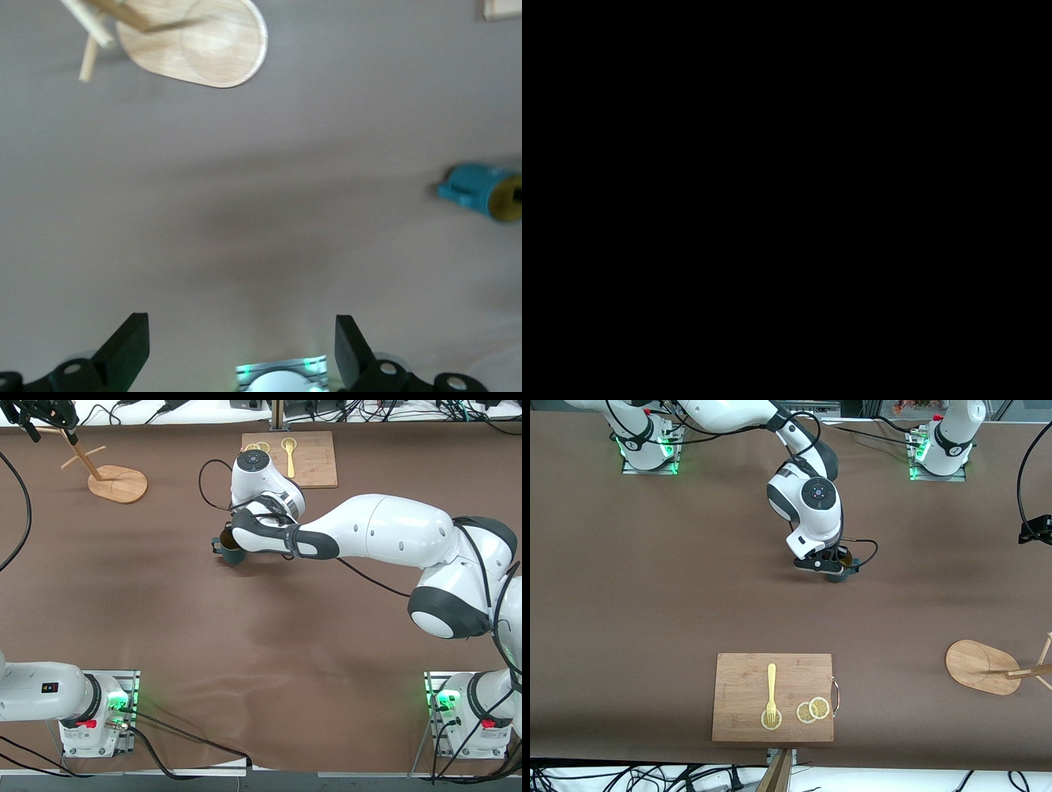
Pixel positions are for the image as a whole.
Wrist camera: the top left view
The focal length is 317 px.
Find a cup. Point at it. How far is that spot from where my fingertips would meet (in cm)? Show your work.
Where the fingertips would meet: at (243, 319), depth ≈ 16.4 cm
Cup: at (477, 190), depth ≈ 47.1 cm
Ahead = object depth - fingertip depth = 47.1 - 16.4 = 30.7 cm
Right of the fingertips ≈ 33.2 cm
Down from the fingertips ≈ -7.5 cm
Distance = √(ahead² + right² + down²) = √(30.7² + 33.2² + (-7.5)²) = 45.8 cm
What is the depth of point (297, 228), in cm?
57.9
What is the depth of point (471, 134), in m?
0.534
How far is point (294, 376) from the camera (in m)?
0.682
